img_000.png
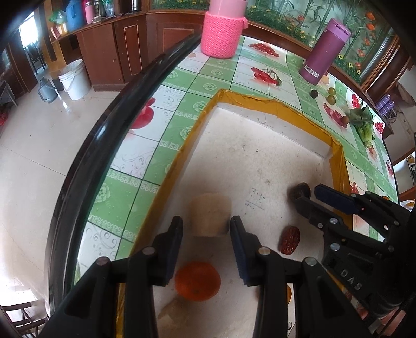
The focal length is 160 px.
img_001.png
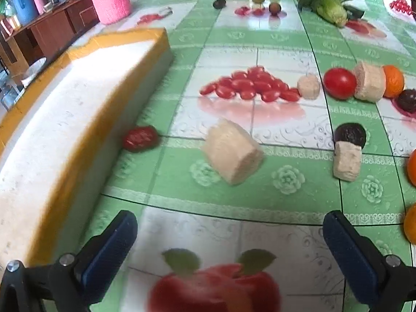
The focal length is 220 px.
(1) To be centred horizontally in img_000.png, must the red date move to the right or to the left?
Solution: Left
